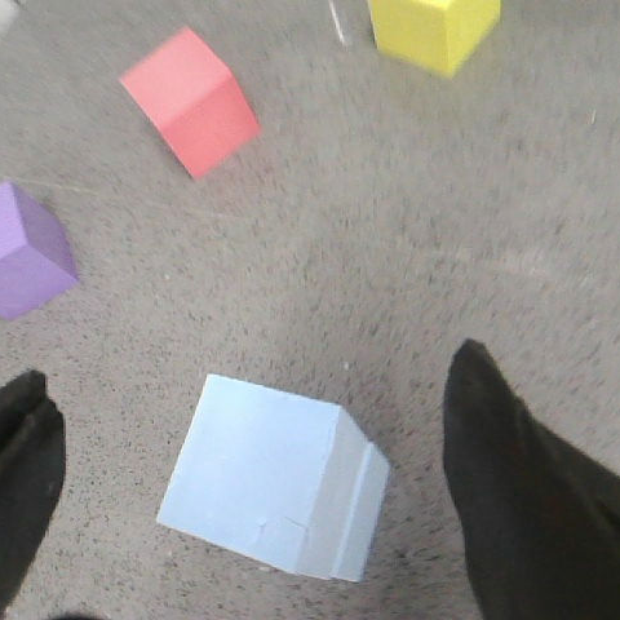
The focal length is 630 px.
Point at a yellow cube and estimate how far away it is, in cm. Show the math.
Pixel: (430, 32)
Edge pixels: (376, 38), (482, 38)
Size in pixels = 482 - 376 = 106 px
Actual size ≈ 7.1 cm
Distance from the camera = focal length * actual size / size in pixels = 630 * 7.1 / 106 = 42.2 cm
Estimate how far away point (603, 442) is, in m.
0.312
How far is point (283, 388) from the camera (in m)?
0.375
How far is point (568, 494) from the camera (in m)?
0.075
